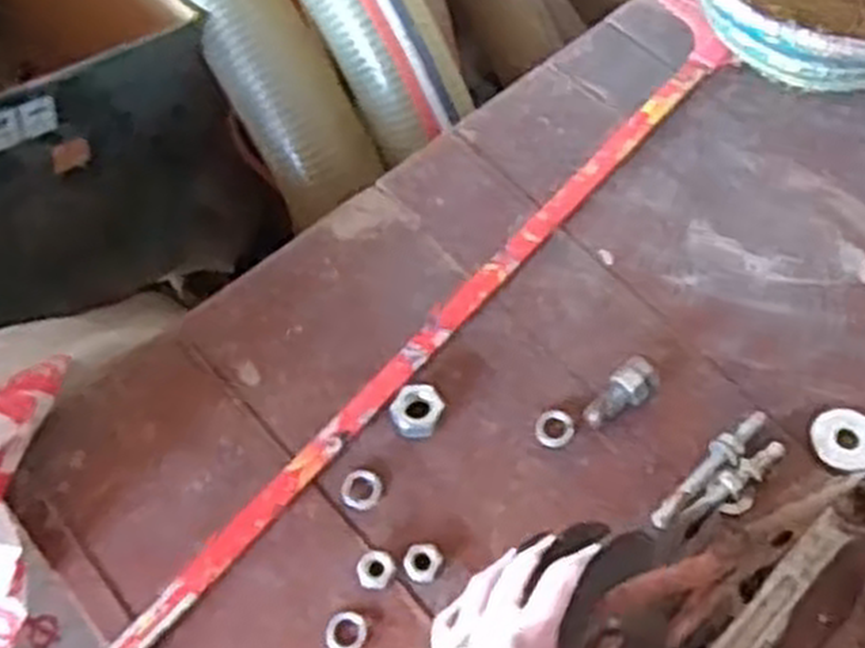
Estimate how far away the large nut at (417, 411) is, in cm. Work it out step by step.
Edge pixels: (388, 410), (444, 410)
True size ~ 2.9 cm
Size in pixels = 444 - 388 = 56 px
Focal length ~ 1060 px
Depth = focal length * true size / size in pixels = 1060 * 2.9 / 56 = 54.9 cm
